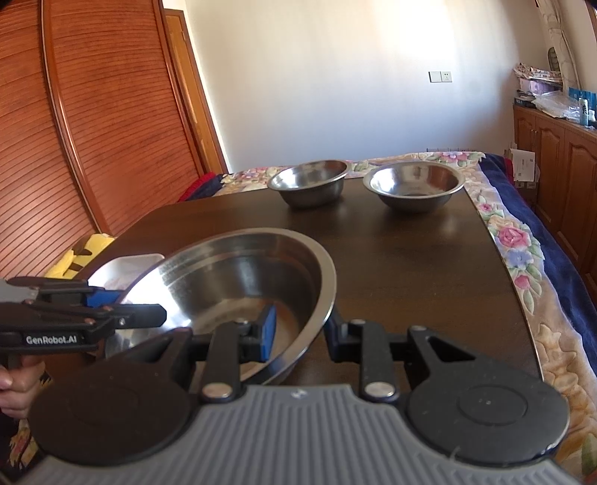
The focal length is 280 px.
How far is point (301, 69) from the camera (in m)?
1.809
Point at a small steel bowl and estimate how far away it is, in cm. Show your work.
Location: (313, 191)
Endpoints: (279, 192), (345, 176)
Span in pixels = sqrt((345 - 279)^2 + (192 - 176)^2) = 68 px
True span ≈ 9.3 cm
Depth = focal length * true span / span in pixels = 280 * 9.3 / 68 = 38.3 cm
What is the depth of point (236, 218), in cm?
43.1
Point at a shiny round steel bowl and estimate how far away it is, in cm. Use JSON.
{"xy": [220, 280], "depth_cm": 18.9}
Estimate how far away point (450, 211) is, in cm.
30.4
